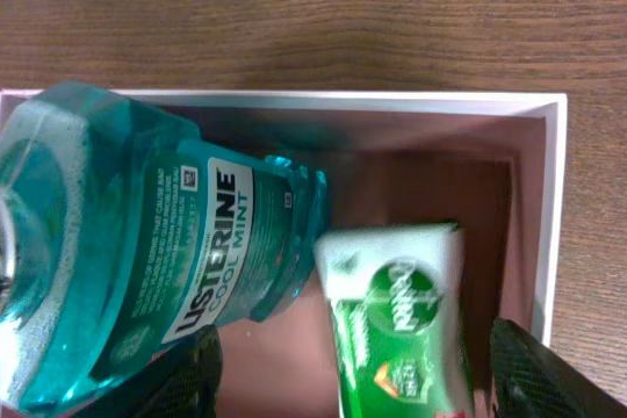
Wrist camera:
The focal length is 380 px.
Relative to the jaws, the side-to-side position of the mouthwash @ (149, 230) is 4.4 centimetres to the left.
